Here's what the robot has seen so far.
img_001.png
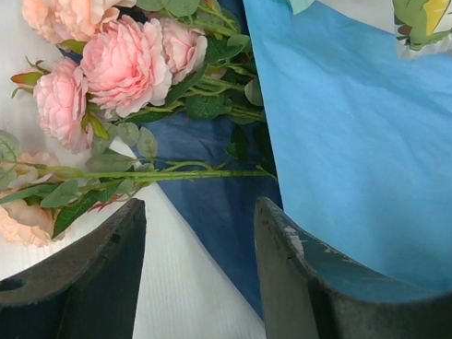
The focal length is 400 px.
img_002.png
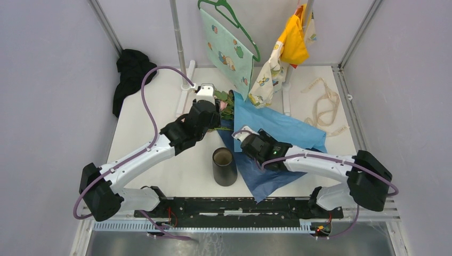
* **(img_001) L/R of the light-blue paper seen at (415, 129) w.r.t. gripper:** Right
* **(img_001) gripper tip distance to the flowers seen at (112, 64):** 16.0 cm
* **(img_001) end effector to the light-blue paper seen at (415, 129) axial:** 17.0 cm
